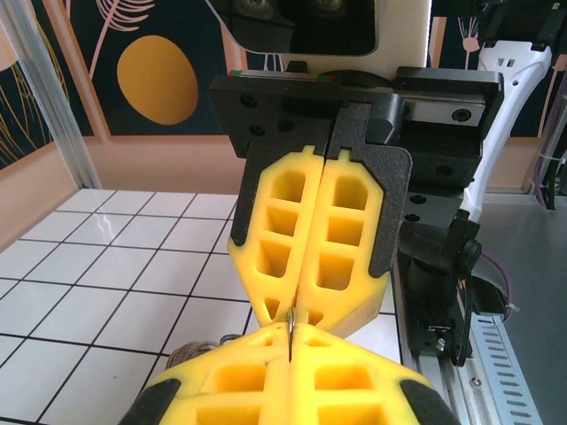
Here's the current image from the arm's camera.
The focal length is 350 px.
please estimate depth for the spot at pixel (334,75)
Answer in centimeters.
Approximately 12.6cm.
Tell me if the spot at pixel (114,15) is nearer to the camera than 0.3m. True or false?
False
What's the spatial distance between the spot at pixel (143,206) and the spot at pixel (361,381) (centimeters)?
74.9cm
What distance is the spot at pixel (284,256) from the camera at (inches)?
Estimated at 4.5in.
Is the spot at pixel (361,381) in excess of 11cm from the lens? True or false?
False
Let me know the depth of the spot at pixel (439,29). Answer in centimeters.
Its depth is about 58.5cm.
